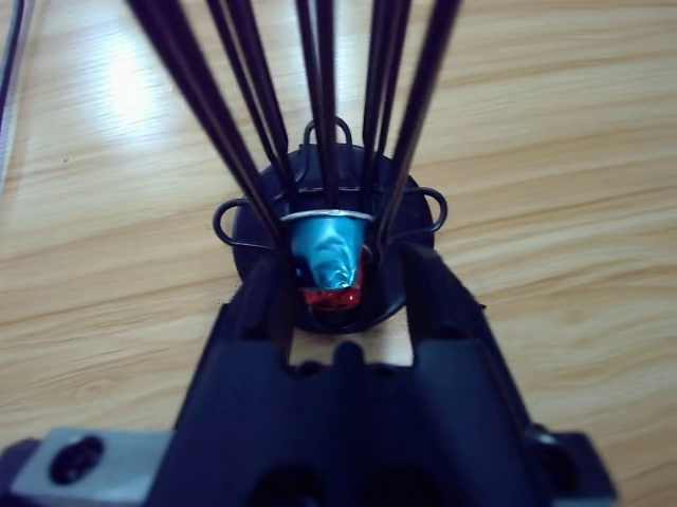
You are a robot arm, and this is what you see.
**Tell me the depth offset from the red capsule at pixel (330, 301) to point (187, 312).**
4.0 cm

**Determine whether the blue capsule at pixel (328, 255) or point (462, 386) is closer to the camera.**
Point (462, 386)

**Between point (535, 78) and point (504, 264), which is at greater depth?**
Point (535, 78)

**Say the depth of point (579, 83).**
21.0 cm

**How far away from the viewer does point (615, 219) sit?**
18.5 cm

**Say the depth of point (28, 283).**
17.0 cm

